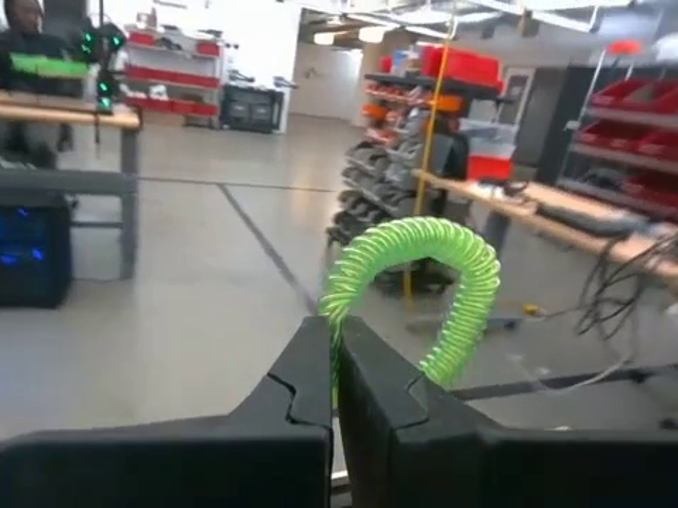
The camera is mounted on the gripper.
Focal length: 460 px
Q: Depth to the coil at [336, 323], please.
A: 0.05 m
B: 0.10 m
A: B
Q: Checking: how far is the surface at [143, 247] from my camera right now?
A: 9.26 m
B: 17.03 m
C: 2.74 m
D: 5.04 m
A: C
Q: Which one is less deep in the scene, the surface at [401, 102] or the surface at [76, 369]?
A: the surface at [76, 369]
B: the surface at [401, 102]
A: A
